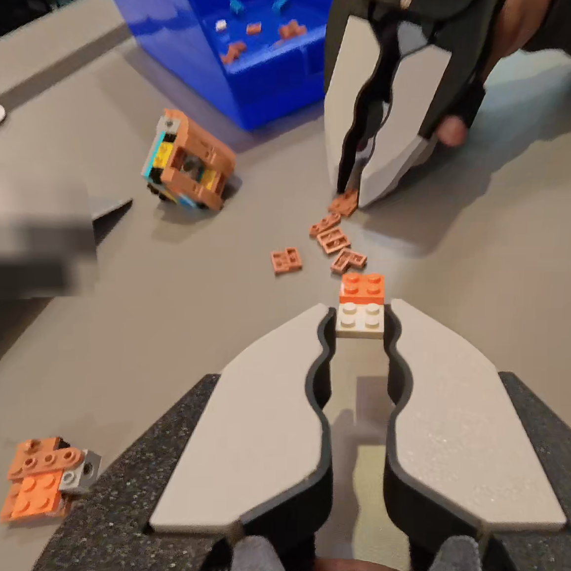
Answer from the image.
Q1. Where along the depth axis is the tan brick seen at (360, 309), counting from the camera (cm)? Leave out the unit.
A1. 13.7

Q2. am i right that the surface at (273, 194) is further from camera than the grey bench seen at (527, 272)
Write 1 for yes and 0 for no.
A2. 1

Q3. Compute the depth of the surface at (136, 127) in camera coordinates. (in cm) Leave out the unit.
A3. 40.2

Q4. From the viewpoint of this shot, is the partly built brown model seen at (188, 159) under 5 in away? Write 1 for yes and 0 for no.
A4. 0

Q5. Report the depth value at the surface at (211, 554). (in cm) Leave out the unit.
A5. 5.9

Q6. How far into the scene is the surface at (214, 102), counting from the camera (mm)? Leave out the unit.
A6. 387

